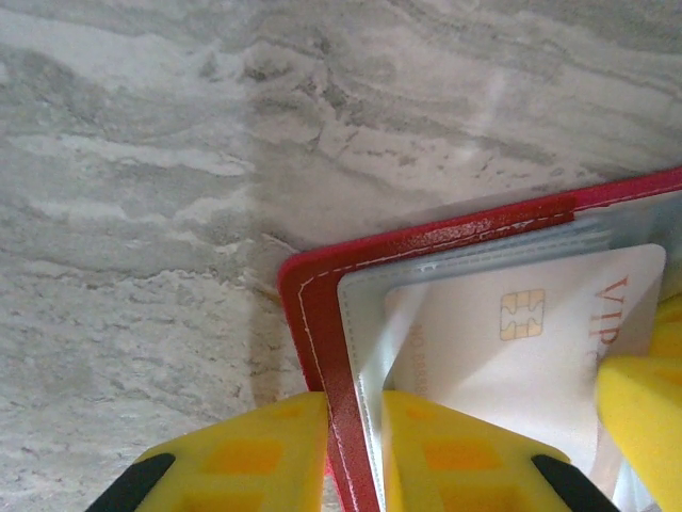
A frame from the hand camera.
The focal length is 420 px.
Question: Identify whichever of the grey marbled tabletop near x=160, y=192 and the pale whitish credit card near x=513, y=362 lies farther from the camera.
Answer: The pale whitish credit card is further.

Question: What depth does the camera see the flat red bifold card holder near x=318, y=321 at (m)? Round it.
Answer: I'd estimate 0.08 m.

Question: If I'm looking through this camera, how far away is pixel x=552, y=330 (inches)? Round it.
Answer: Somewhere near 3 in.

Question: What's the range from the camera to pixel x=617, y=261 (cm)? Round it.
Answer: About 8 cm.

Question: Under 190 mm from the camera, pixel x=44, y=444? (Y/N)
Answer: Y

